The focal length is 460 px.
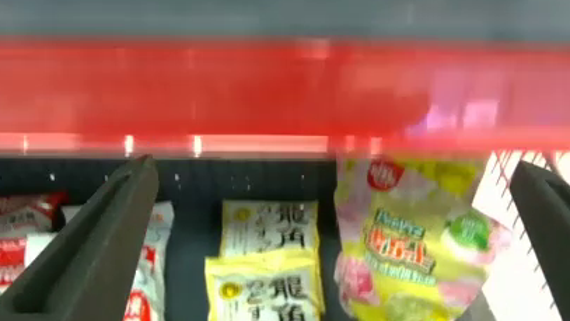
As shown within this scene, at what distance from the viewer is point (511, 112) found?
6.48 inches

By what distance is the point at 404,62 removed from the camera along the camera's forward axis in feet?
0.522

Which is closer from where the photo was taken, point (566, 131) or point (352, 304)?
point (566, 131)

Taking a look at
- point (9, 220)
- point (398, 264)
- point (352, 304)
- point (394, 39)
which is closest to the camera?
point (394, 39)

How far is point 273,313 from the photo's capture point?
488mm

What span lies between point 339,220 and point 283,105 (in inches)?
12.89

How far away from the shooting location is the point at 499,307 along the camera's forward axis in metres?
0.939

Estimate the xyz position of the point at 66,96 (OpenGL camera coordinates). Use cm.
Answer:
(-7.6, 2.2, -16.6)

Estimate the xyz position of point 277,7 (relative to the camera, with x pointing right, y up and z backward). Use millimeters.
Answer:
(-3, 56, -176)

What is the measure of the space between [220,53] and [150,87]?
0.090 ft

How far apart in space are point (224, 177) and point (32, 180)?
254 mm

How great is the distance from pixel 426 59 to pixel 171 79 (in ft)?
0.288

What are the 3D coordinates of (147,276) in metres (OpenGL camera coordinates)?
(-0.150, -0.127, -0.498)

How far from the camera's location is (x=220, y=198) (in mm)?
626

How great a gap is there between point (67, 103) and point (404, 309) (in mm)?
384

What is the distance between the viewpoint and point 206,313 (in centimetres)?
51.3

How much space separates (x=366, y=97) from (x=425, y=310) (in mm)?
348

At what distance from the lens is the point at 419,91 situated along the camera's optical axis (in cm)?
16.2

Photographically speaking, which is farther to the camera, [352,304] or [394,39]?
[352,304]

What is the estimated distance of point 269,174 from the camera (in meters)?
0.600

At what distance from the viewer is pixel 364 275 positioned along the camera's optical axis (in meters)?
0.466

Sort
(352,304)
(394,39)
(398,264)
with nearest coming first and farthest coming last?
(394,39) < (398,264) < (352,304)
